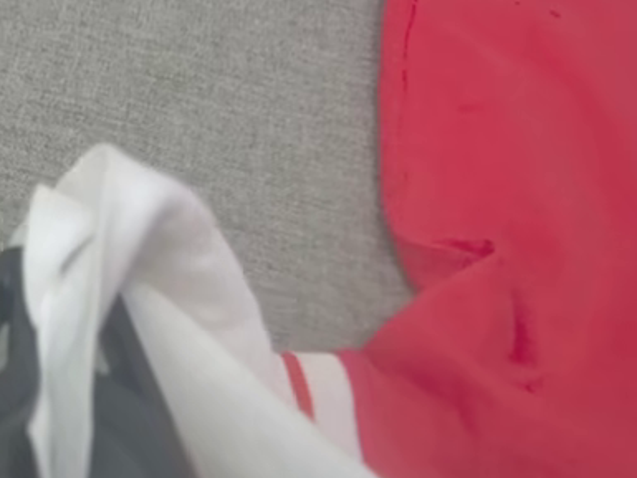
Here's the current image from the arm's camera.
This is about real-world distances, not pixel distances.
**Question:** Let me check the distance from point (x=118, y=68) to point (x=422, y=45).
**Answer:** 8.5 centimetres

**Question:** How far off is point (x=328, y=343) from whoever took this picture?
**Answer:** 17.5 centimetres

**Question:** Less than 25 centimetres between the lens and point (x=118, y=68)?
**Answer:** yep

